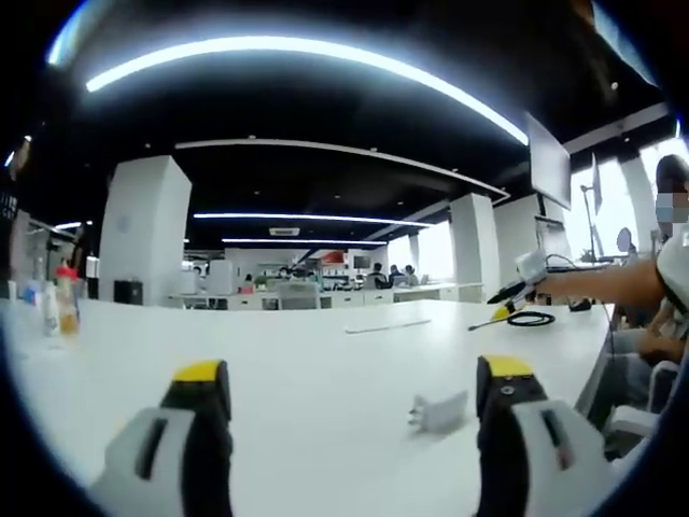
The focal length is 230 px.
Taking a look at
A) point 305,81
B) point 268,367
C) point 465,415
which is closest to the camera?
point 465,415

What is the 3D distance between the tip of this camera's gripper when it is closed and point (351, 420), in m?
0.145

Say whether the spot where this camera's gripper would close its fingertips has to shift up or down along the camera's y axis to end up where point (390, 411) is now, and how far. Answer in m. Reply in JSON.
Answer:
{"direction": "down", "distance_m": 0.124}

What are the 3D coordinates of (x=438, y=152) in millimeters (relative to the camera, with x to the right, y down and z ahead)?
(1469, -1725, 3236)

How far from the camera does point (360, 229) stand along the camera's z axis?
6196mm

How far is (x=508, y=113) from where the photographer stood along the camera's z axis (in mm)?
1969

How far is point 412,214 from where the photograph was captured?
5990 mm

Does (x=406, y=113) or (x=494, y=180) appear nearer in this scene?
(x=406, y=113)

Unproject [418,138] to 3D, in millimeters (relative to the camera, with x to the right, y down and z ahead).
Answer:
(1030, -1776, 2943)

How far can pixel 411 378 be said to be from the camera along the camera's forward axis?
0.298 metres

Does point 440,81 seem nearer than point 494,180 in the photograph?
Yes

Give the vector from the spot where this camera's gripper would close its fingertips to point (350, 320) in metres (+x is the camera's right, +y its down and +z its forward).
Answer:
(0.007, 0.193, 0.735)

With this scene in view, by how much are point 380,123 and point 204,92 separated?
2297mm

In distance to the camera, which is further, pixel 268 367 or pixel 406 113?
pixel 406 113

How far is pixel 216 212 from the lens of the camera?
4833mm

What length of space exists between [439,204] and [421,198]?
0.676 metres

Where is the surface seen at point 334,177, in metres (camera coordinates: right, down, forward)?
(-0.274, -1.479, 3.995)

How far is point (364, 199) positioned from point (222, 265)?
347.3 cm

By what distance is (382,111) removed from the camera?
95.42 inches

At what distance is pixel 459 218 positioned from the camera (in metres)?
4.697

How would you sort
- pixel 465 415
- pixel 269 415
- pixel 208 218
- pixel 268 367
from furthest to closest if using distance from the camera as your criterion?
pixel 208 218 > pixel 268 367 > pixel 269 415 > pixel 465 415

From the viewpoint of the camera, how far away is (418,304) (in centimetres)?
122.8

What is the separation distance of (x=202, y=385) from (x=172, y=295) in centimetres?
291.0

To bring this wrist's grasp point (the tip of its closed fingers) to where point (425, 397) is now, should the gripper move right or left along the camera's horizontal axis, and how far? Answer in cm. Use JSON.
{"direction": "right", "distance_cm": 7.6}

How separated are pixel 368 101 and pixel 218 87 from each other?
5.871 ft

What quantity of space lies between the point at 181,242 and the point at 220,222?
8.758ft

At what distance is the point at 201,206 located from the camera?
14.530 feet
